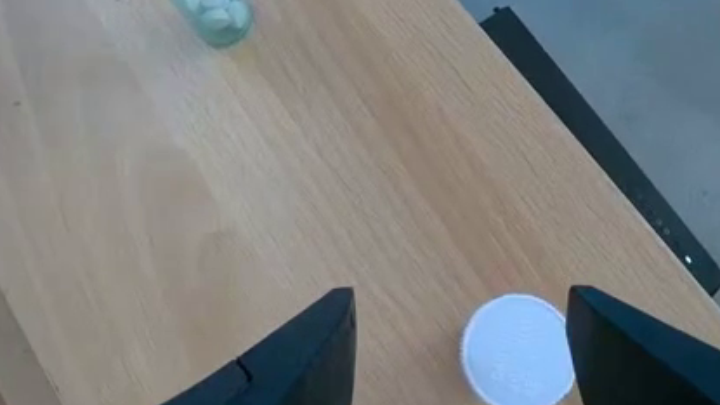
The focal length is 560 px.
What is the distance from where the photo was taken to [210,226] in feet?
0.680

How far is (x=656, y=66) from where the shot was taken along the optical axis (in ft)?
3.840

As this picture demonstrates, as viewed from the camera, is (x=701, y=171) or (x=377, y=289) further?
(x=701, y=171)

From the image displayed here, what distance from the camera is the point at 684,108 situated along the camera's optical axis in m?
1.137

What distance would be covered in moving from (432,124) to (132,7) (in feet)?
0.427

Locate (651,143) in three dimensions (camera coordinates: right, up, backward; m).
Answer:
(0.614, 0.125, -1.127)

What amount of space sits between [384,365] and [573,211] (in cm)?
8.4

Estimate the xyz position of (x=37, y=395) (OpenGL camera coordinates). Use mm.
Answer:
(-192, -116, -354)

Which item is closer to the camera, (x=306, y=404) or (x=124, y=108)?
(x=306, y=404)

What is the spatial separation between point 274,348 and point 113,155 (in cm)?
16.5

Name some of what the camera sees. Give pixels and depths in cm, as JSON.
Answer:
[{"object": "white cap", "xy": [519, 355], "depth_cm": 12.1}]

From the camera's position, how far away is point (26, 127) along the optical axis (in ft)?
0.743

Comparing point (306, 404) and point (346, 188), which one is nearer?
point (306, 404)

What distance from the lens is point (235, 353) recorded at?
0.194 m

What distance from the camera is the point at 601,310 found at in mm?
88

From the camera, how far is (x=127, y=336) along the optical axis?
0.201 metres

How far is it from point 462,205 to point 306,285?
0.061 metres

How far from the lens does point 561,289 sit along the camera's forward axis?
0.602 ft
